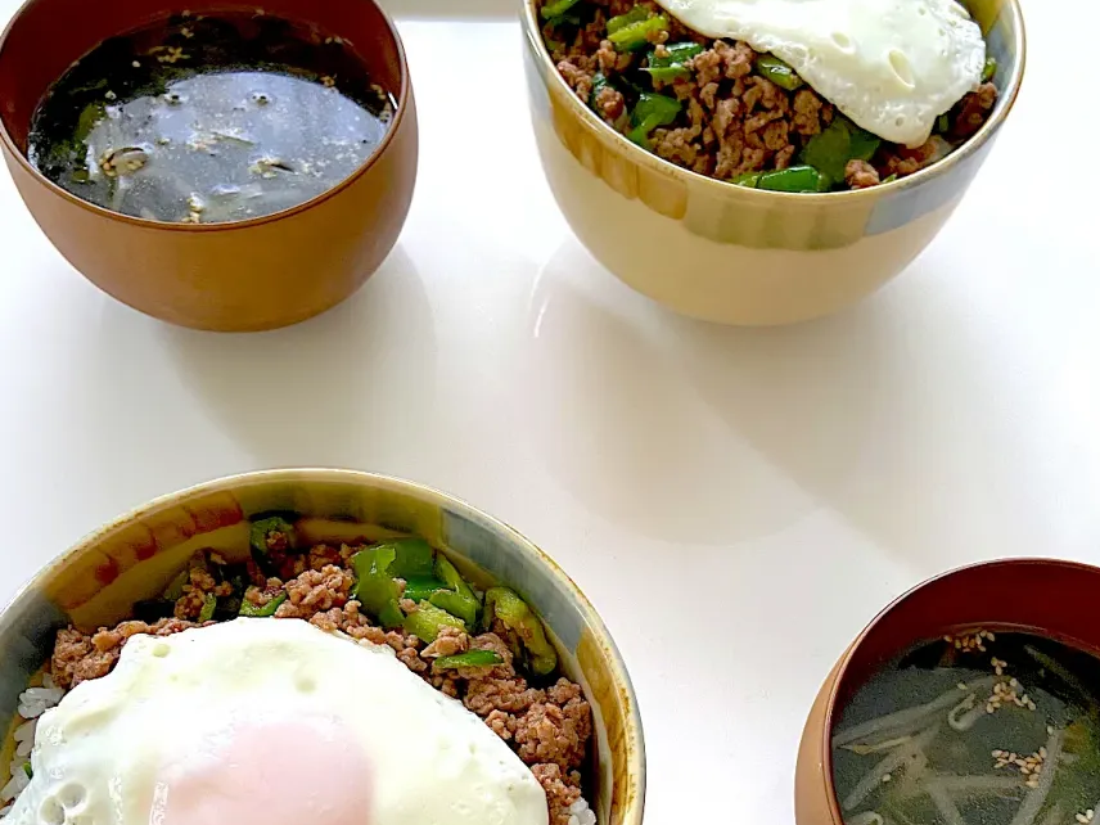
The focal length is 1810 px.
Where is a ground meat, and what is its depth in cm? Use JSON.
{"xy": [721, 94], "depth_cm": 49.8}
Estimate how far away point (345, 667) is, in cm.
41.8
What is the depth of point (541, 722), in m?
0.429
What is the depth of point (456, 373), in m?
0.542
